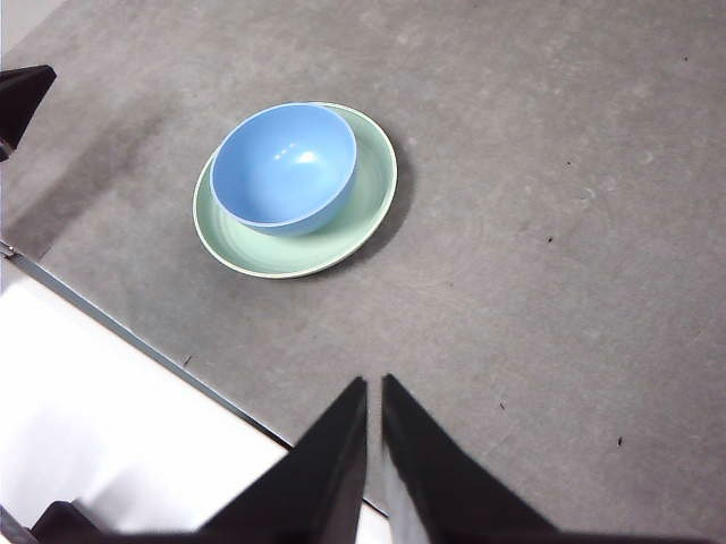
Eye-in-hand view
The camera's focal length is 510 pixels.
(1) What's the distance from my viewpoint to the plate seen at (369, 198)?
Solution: around 48.0 cm
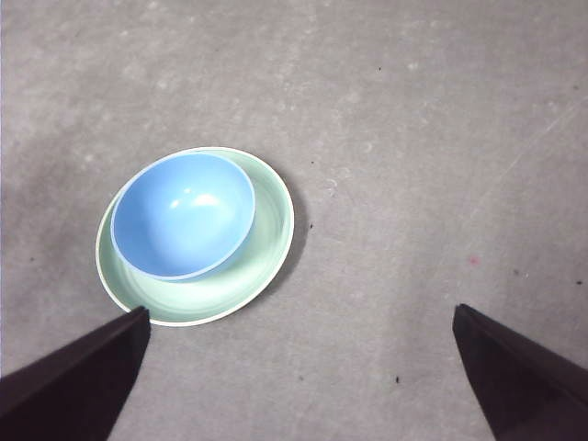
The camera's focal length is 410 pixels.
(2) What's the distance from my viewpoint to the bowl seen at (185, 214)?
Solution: around 45.1 cm
